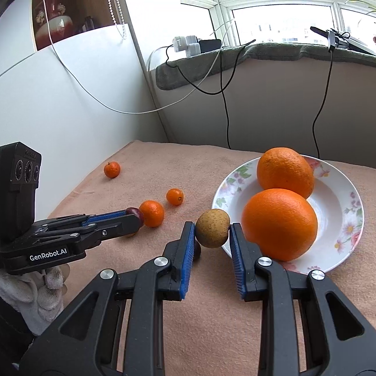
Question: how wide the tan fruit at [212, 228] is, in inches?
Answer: About 0.9 inches.

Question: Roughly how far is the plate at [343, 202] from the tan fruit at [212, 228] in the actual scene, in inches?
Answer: About 6.6 inches.

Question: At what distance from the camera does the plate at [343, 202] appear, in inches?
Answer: About 6.7 inches.

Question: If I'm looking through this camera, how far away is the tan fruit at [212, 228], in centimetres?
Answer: About 11.2 centimetres.

